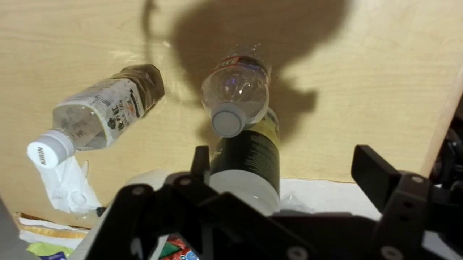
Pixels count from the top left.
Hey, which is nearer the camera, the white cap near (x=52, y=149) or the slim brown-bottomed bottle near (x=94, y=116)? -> Going with the white cap.
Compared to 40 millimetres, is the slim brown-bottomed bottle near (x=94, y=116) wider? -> Yes
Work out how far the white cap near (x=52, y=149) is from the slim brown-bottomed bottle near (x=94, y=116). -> They're about 5.2 centimetres apart.
